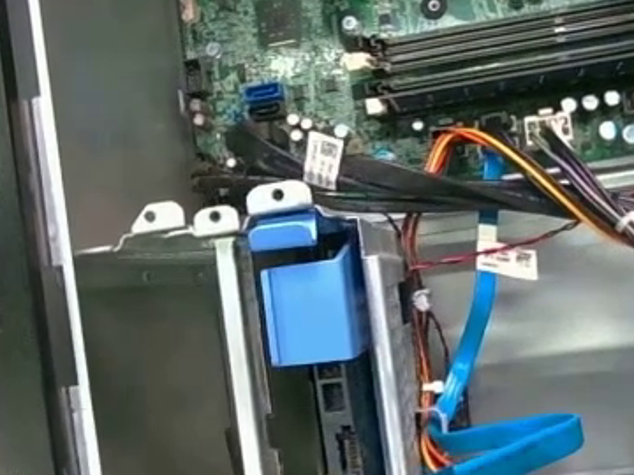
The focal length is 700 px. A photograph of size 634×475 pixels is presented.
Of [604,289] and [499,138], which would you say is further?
[604,289]

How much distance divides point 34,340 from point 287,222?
71 millimetres

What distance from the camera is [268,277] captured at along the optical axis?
0.183 meters

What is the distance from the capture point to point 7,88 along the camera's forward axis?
0.187 m

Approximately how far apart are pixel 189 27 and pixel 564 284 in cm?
21.5

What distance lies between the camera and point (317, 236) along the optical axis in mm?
185

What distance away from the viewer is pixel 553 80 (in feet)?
0.935

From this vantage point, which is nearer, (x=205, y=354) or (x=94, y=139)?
(x=94, y=139)

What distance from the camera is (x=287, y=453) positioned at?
0.614 feet

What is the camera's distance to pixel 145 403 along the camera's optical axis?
10.01 inches

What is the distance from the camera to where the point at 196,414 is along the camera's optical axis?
29.9 centimetres

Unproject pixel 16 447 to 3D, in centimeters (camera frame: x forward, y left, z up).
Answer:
(18.1, 7.7, -5.4)

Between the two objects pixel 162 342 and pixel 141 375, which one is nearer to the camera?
pixel 141 375

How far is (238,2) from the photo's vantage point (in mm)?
339

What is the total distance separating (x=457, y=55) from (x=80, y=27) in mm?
157

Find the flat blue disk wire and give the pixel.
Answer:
(495, 460)

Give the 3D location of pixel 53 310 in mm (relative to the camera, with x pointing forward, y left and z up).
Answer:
(188, 69, -19)

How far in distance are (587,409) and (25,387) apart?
0.795 ft
